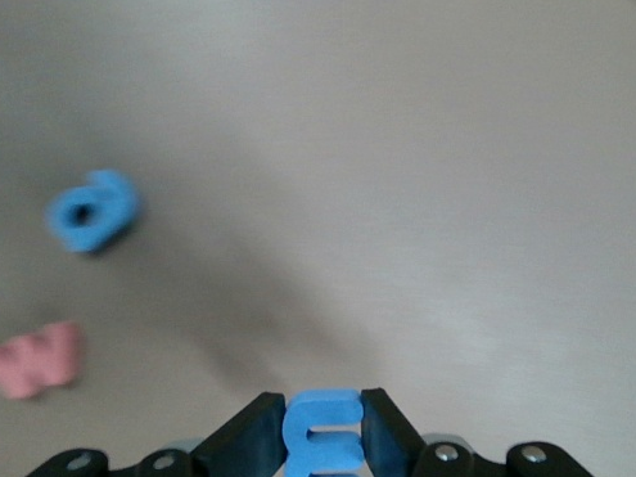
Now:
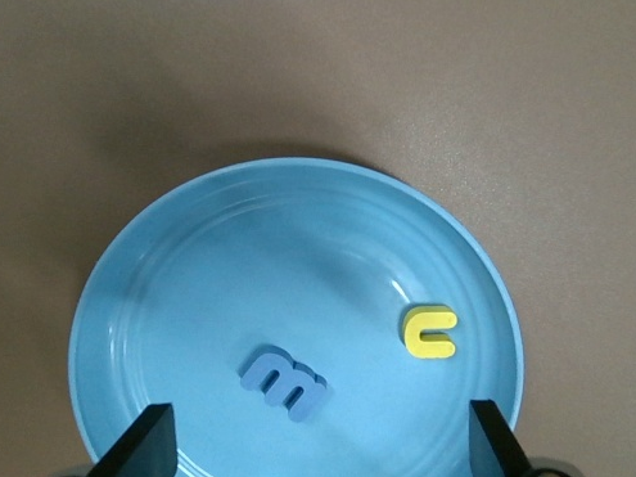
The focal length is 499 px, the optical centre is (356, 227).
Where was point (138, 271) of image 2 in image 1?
out of view
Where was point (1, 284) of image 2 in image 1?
out of view
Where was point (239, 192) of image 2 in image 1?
out of view
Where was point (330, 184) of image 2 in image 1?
out of view
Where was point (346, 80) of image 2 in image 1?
out of view
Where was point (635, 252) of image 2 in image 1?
out of view
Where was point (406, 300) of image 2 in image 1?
out of view
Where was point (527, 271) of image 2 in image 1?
out of view
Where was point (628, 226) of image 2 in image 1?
out of view
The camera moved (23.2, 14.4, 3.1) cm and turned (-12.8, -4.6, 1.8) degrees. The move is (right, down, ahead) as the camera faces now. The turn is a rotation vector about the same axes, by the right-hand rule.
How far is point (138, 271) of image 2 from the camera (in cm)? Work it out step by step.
In image 1: out of view, so can't triangulate
Depth by eye ≈ 21.5 cm
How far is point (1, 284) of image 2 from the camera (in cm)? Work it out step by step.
In image 1: out of view, so can't triangulate
Depth by eye ≈ 22.9 cm
